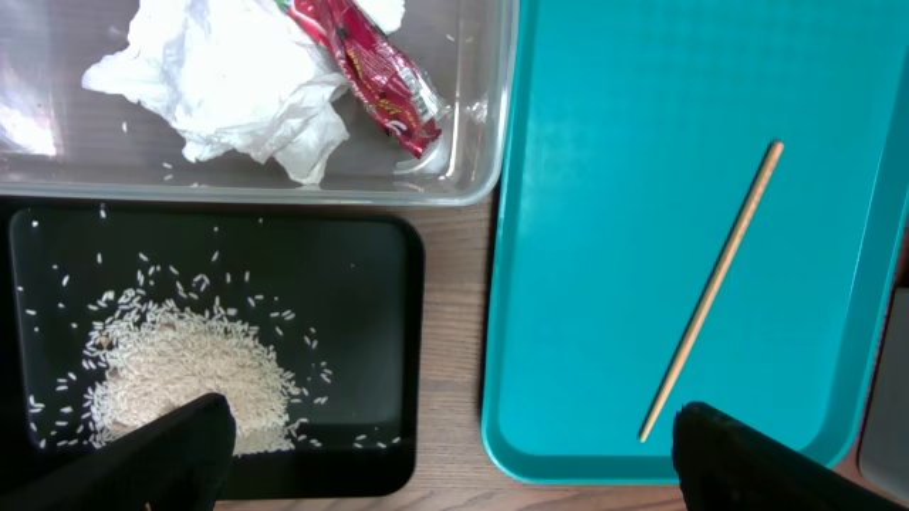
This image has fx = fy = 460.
tool-frame planar gripper move to the teal tray at pixel (663, 84): right 143 millimetres, up 40 millimetres
tool-frame planar gripper move to the red wrapper: left 35 millimetres, up 40 millimetres
end effector tip to the black tray at pixel (338, 263) distance: 232 millimetres
fingers to the teal tray at pixel (663, 84) forward along the gripper's pointing direction: 264 millimetres
